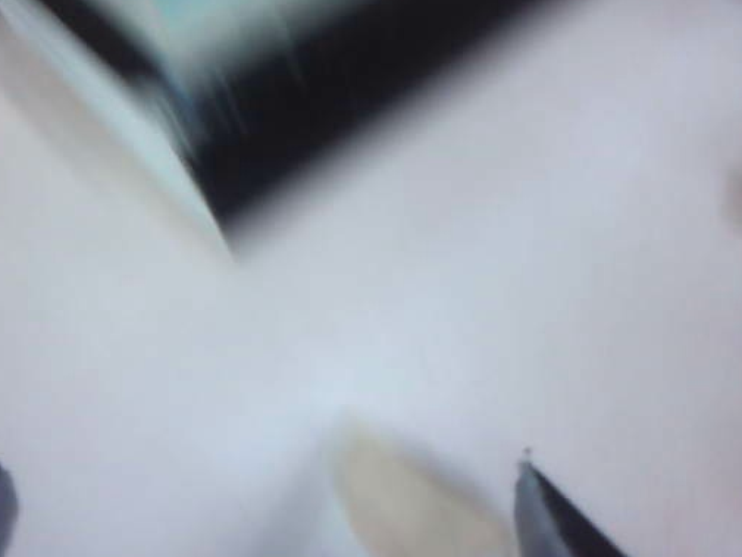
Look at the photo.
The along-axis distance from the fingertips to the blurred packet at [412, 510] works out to 0.071 meters.
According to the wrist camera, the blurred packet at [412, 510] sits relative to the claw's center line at 0.097 meters down.
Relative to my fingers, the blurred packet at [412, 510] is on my right.
